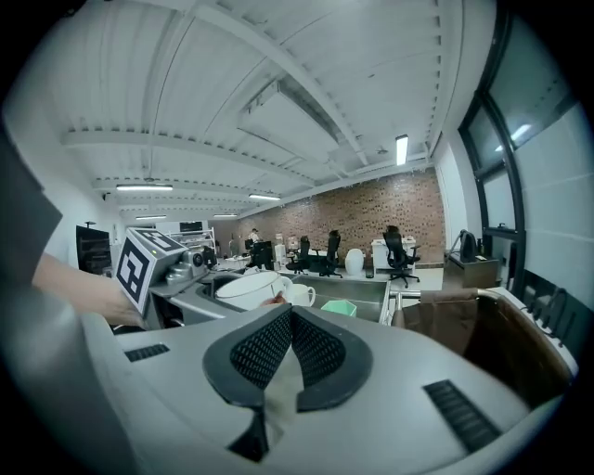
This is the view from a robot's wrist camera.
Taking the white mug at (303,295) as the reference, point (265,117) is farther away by 92 cm.
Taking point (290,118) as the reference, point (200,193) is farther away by 244 cm.
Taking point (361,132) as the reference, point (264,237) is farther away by 369 cm.
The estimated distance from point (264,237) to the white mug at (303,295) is 545 cm.
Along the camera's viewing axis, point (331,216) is 416 cm out.
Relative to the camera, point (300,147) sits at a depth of 202 cm.
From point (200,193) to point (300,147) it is 350 cm.
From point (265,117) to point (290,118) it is 28 cm.
